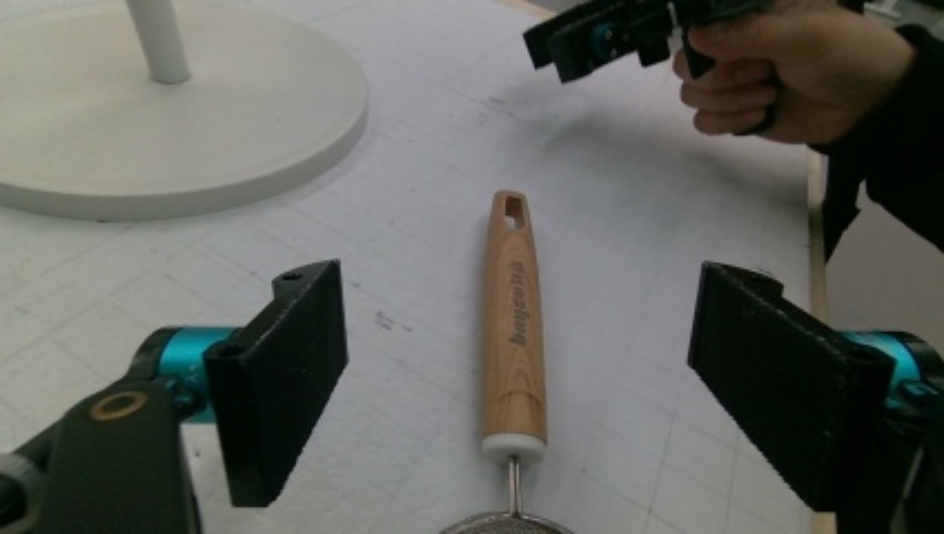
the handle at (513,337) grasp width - 2.0 cm
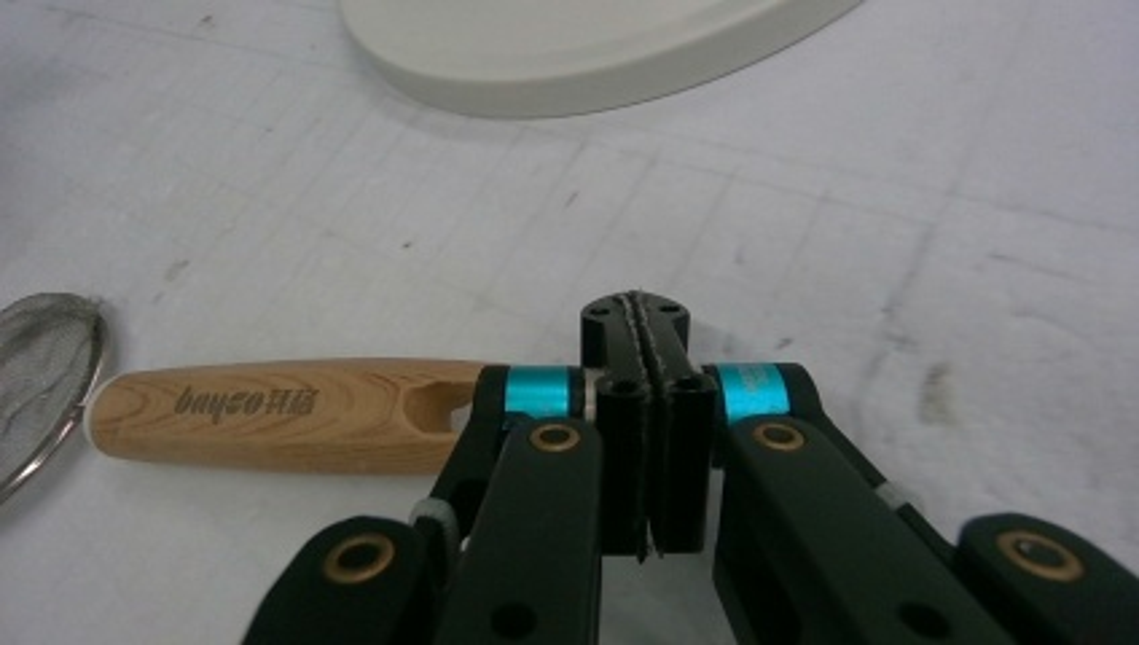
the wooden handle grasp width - 2.1 cm
